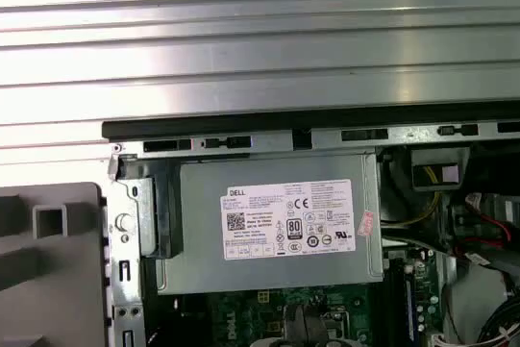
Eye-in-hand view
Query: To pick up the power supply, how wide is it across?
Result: 7.6 cm.
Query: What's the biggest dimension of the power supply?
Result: 11.5 cm.
